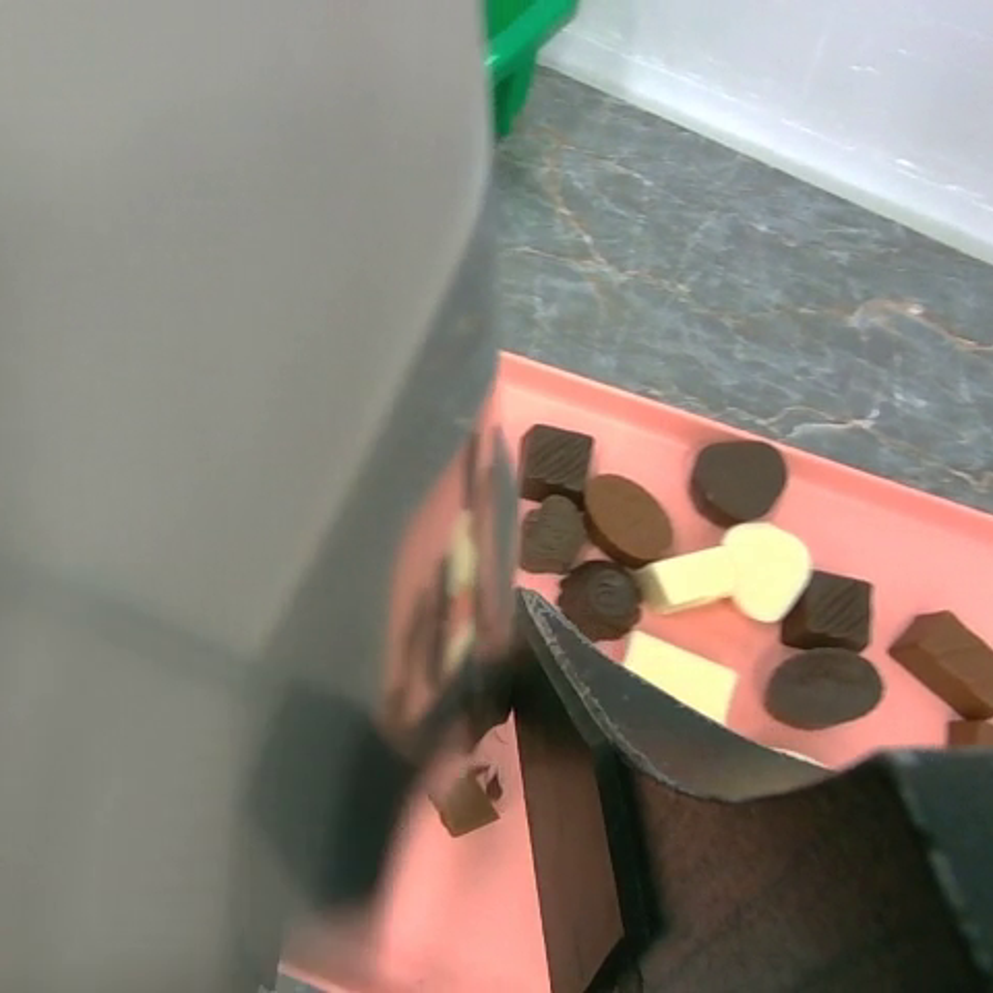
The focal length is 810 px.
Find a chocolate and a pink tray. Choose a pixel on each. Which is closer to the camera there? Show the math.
Chocolate: pixel (938, 650), depth ~ 26.9 cm
Pink tray: pixel (460, 925), depth ~ 24.3 cm
Comparison: 24.3 < 26.9
Closer: pink tray
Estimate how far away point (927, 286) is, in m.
0.350
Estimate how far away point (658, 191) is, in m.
0.366
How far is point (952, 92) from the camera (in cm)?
33.5
